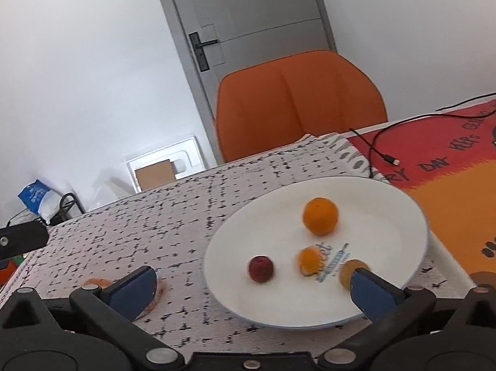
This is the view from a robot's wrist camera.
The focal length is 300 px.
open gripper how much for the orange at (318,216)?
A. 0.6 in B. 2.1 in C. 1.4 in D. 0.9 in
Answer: C
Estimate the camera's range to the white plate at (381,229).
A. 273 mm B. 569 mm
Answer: A
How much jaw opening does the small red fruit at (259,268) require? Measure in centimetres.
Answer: 2.3 cm
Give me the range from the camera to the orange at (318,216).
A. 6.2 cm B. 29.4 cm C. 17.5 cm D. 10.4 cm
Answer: B
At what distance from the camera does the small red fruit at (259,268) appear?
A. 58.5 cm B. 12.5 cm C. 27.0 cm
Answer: C
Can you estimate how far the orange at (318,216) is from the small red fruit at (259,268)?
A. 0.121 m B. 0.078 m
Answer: B
